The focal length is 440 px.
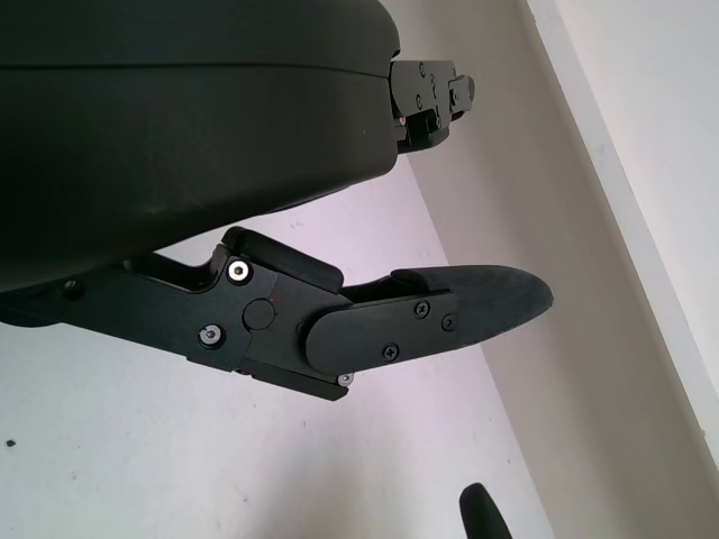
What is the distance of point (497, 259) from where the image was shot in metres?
0.446

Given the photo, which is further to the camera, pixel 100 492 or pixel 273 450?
pixel 273 450

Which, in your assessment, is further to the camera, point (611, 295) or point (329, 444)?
point (611, 295)

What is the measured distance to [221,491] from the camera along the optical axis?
0.170 meters

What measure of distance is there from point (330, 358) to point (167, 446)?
0.352 feet

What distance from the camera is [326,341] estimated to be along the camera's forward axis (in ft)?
0.282

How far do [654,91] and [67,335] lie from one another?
47.5 centimetres

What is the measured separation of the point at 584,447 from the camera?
0.458 metres

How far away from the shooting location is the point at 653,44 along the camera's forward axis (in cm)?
38.8

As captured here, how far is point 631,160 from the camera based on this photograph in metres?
0.404

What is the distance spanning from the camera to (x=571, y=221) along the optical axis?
42.1cm

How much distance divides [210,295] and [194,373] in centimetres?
11.5

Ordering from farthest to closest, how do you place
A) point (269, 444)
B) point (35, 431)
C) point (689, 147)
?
point (689, 147)
point (269, 444)
point (35, 431)

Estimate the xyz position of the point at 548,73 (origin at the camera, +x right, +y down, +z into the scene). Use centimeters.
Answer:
(17.3, -17.4, 39.6)

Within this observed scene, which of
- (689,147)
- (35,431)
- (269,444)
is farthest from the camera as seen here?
(689,147)

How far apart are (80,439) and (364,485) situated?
15.1 cm

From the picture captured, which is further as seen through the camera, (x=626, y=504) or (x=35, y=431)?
(x=626, y=504)

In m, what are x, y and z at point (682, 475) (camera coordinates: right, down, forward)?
(0.327, 0.212, 0.440)

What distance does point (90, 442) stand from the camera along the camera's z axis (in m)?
0.139

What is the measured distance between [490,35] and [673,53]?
0.523 feet

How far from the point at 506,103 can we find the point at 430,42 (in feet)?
0.318

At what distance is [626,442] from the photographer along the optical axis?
1.466ft

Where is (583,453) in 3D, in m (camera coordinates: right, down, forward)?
(0.237, 0.198, 0.460)
